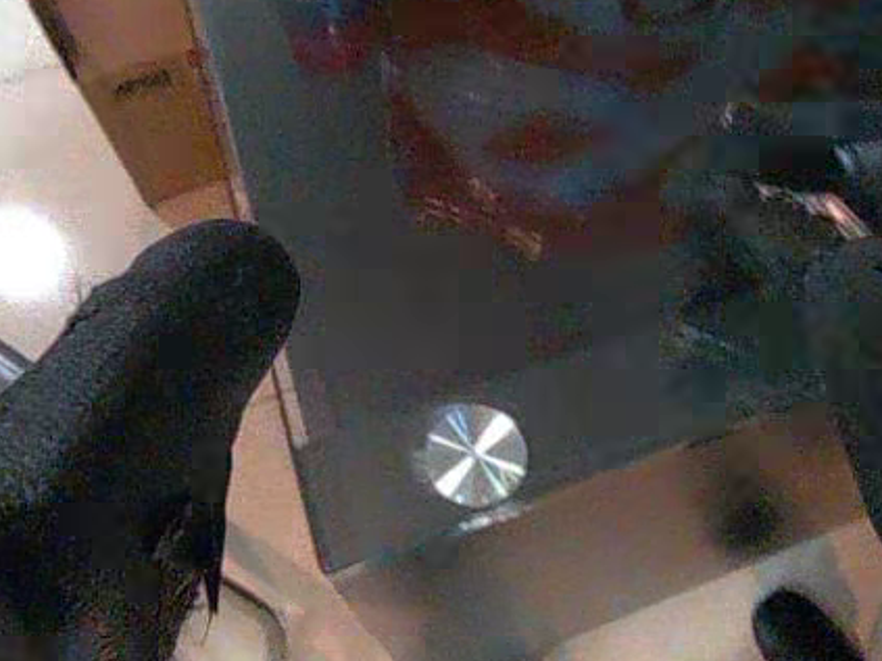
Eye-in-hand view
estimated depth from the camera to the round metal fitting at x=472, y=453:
24.5 cm
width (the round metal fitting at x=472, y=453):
3.1 cm
